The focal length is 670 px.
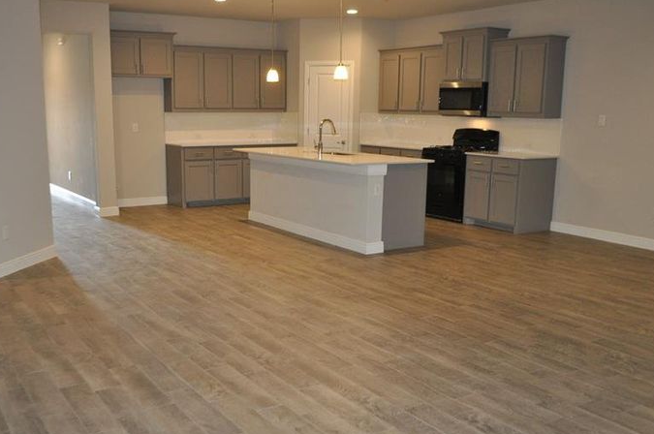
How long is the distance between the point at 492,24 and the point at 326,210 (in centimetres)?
366

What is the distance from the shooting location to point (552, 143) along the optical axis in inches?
331

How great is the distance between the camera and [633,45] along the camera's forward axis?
24.6 ft

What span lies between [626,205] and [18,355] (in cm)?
650

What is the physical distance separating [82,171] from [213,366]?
6.75 m

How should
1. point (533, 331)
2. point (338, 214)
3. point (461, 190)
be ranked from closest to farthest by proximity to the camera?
1. point (533, 331)
2. point (338, 214)
3. point (461, 190)

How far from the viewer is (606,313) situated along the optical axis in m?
5.08

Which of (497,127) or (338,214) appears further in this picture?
(497,127)

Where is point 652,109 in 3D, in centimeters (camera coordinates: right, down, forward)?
(348, -114, 737)

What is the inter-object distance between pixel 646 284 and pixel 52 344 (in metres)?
4.90

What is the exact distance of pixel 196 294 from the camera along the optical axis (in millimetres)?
5349

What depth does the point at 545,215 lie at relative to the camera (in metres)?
8.42

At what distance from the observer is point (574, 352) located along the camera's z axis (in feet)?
13.9

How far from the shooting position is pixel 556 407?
135 inches

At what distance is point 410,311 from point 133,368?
2133 mm

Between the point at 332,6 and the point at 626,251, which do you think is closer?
the point at 626,251

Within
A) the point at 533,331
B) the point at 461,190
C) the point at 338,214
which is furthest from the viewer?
the point at 461,190

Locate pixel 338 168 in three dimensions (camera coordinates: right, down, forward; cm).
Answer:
(12, -51, 699)

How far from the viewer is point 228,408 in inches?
131

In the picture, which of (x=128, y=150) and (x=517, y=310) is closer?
(x=517, y=310)

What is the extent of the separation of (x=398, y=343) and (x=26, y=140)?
12.9 ft

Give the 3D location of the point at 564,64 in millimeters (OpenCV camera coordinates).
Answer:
(2827, -1816, 8191)

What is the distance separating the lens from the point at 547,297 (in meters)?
5.46
